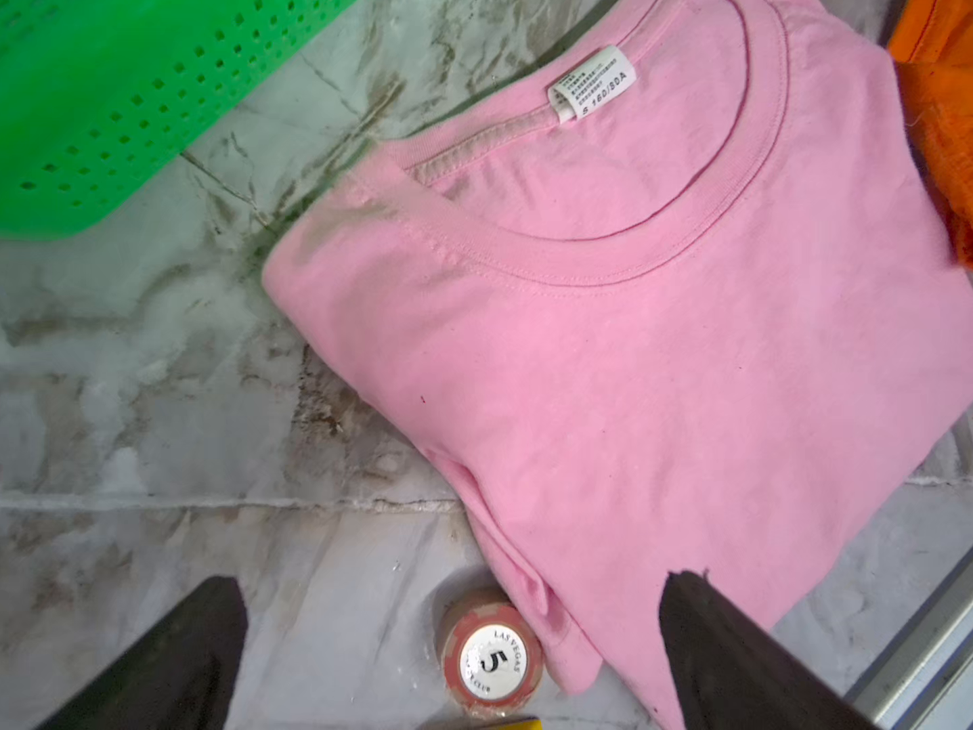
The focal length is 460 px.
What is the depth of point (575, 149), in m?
0.193
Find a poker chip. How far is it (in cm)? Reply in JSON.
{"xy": [490, 659], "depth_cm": 17.2}
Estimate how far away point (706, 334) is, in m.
0.195
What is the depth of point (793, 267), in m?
0.201
